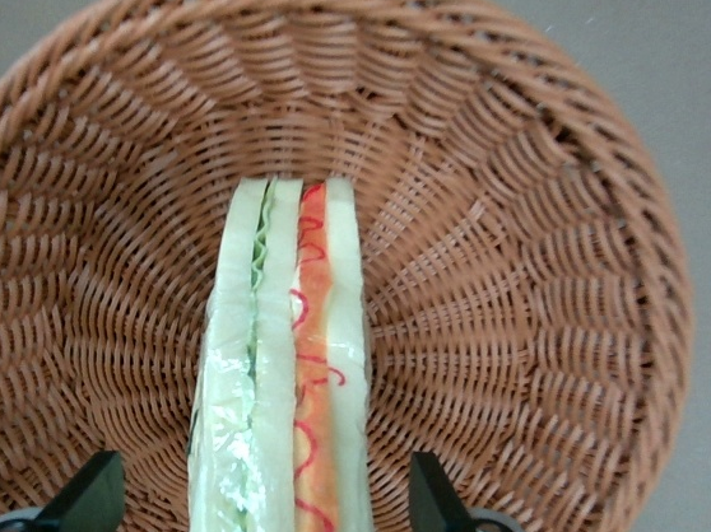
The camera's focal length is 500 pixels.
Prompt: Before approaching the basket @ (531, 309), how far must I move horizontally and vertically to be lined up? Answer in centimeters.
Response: Right by 11.2 cm, then up by 3.9 cm.

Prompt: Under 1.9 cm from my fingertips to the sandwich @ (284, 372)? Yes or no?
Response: No.

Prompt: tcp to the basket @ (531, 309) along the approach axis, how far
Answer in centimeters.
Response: 6.1 cm.

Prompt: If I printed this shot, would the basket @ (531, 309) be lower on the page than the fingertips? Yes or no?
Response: No.

